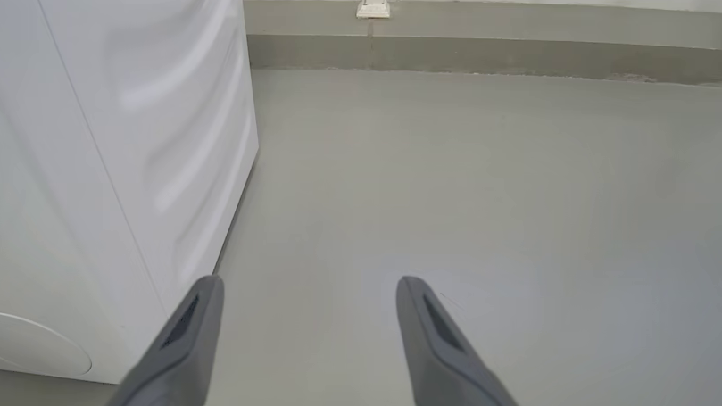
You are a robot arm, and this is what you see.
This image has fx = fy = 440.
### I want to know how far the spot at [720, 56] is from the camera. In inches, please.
Looks like 36.7 inches.

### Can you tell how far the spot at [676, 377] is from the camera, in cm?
The depth is 45.1 centimetres.

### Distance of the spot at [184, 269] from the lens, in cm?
Maybe 40.1 centimetres.

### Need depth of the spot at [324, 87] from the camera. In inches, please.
The depth is 35.7 inches.

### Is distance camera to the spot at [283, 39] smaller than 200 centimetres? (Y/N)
Y

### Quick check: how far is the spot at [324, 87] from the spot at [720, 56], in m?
I get 0.757 metres.

